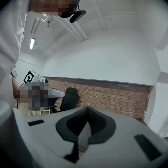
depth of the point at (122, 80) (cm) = 73
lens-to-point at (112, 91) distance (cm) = 92
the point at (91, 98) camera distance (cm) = 113
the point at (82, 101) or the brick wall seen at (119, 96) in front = brick wall seen at (119, 96)
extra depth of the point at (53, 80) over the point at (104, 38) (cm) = 123
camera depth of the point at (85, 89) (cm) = 124
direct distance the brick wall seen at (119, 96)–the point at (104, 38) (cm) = 153
